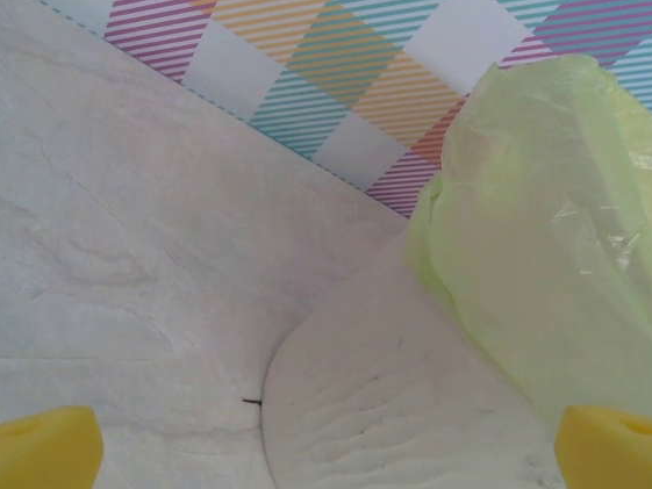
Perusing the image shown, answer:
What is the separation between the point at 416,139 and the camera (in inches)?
21.45

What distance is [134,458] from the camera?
0.30 metres

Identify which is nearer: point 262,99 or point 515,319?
point 515,319

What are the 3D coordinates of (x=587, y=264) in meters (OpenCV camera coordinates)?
(0.081, 0.006, 0.140)

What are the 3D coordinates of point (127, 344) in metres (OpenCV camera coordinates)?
(-0.147, 0.074, 0.333)

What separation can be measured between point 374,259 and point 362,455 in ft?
0.40

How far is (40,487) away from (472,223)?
0.504ft

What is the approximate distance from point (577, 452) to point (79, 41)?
528 mm

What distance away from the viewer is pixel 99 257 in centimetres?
35.5

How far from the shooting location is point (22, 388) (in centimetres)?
28.3

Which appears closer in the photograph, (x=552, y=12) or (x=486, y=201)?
(x=486, y=201)

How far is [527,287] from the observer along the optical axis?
0.15m

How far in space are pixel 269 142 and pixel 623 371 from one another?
46.1 centimetres

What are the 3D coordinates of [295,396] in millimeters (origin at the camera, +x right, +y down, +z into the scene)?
(-21, 108, 320)

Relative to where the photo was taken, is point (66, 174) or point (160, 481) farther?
point (66, 174)

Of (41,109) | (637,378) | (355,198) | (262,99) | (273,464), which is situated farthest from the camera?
(355,198)

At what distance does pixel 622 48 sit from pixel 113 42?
0.52 m

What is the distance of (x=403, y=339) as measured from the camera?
22.9 centimetres

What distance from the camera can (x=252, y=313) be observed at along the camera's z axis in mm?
407

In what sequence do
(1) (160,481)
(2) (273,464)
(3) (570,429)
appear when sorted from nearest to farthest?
(3) (570,429) → (1) (160,481) → (2) (273,464)

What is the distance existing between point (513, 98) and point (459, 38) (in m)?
0.29

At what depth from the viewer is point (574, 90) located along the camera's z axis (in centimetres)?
18.8

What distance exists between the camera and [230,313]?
0.40 m
